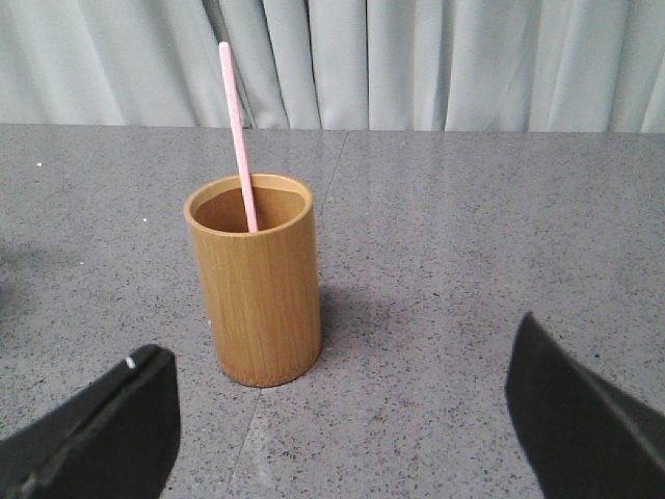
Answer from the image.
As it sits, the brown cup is 5.1 inches tall.
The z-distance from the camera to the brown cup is 12.5 inches.
